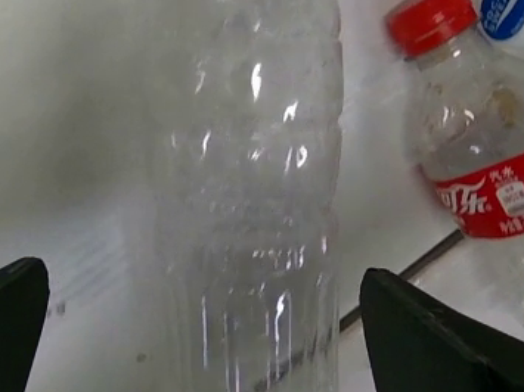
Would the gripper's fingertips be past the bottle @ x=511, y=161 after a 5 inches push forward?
yes

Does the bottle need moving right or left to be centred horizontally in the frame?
left

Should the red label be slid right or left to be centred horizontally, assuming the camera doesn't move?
left

